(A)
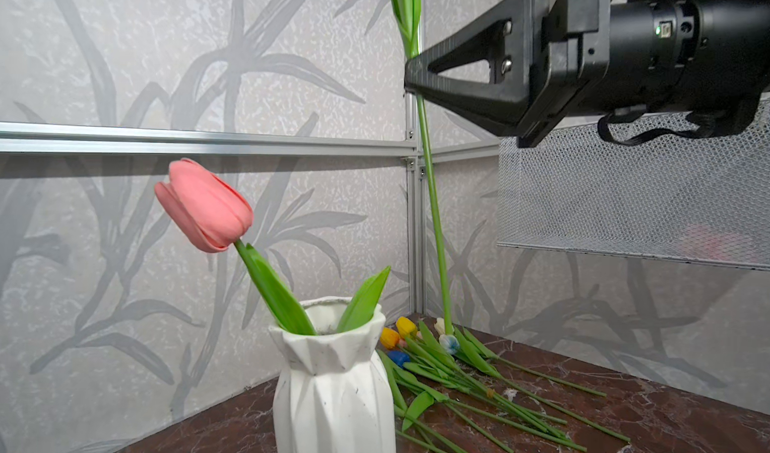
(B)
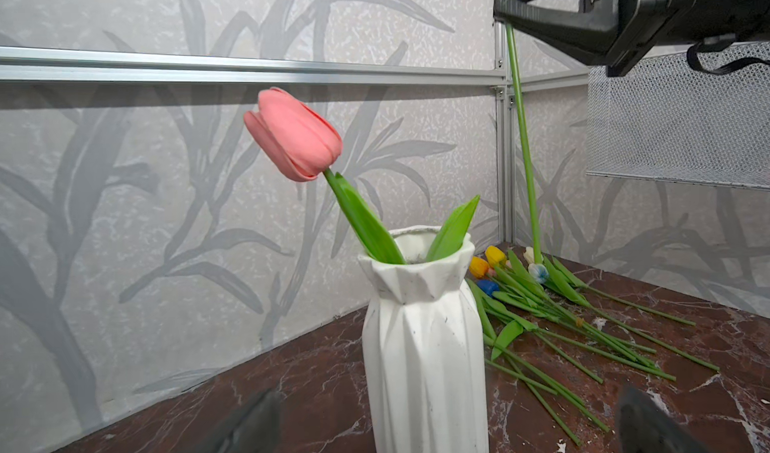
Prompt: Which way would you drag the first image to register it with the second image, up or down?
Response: up

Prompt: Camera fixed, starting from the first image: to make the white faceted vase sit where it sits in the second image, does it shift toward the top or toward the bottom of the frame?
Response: toward the top

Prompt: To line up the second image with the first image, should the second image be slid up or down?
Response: down

